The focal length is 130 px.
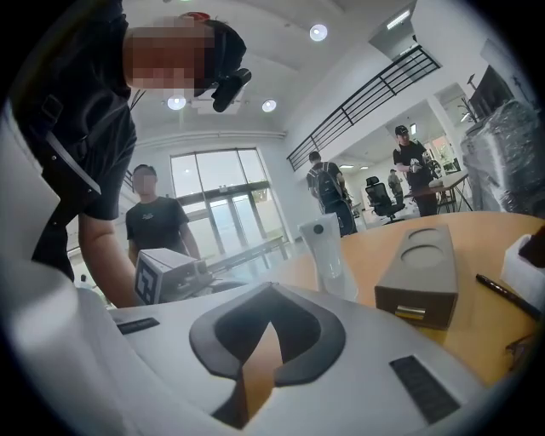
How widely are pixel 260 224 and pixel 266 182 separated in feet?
7.646

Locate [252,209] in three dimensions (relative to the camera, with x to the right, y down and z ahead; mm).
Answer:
(-990, -298, 6201)

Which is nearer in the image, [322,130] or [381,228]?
[381,228]

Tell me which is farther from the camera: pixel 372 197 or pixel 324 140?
pixel 324 140

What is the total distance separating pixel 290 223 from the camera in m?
6.530

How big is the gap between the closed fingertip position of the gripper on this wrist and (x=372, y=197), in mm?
4150

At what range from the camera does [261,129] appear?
6.359 meters

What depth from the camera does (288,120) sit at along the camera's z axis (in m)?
6.389

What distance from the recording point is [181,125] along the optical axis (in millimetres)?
4107

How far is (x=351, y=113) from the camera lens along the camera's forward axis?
145.53 inches

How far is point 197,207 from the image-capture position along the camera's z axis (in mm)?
5010

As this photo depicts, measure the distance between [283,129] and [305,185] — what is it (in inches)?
144.18

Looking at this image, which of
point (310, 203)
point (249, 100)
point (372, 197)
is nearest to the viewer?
point (372, 197)

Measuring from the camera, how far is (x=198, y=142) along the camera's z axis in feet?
16.696

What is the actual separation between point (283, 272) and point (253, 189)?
610.5 cm

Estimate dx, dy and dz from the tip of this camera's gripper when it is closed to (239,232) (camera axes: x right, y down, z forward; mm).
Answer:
(-1493, 716, 5584)

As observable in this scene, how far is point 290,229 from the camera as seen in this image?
645.0cm

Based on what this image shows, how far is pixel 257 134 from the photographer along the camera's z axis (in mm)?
6267

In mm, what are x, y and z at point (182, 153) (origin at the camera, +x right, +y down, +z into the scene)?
(-4244, -2940, 4968)

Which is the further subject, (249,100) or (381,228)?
(249,100)

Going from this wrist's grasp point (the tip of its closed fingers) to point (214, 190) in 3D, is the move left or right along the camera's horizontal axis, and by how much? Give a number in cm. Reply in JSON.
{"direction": "left", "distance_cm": 265.0}

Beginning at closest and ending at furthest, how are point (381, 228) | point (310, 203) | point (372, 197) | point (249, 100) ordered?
point (381, 228), point (372, 197), point (249, 100), point (310, 203)

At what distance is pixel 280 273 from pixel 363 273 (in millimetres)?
403

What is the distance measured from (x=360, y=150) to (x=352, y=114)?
170.7cm

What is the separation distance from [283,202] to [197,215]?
417.6 cm

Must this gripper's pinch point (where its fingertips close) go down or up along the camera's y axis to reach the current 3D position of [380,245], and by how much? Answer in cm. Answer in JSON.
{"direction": "down", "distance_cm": 8.7}

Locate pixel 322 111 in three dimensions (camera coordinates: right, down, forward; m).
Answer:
(2.220, -4.705, 4.590)
